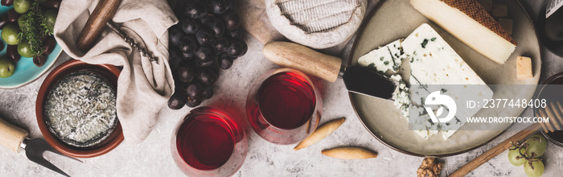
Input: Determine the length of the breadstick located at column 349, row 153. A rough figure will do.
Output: It measures roughly 3 inches.
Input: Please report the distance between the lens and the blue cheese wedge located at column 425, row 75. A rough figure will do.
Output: About 21 inches from the camera.
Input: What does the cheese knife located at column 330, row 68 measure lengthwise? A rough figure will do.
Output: 7 inches, roughly.
